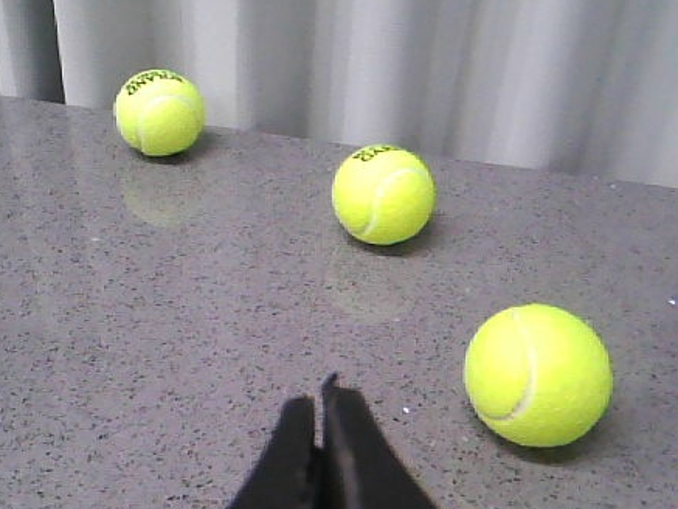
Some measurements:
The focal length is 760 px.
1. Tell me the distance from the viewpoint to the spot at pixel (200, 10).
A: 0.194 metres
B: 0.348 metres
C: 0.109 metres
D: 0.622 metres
D
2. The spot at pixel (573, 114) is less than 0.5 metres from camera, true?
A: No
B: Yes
A
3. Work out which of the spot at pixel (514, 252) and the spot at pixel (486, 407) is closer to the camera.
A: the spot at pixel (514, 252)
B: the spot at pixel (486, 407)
B
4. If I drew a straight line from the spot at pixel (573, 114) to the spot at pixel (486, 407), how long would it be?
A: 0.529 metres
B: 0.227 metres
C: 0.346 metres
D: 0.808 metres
C
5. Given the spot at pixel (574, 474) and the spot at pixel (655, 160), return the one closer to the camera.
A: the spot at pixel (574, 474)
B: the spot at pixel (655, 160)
A
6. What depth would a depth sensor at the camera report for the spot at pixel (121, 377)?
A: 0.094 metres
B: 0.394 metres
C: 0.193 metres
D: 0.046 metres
B
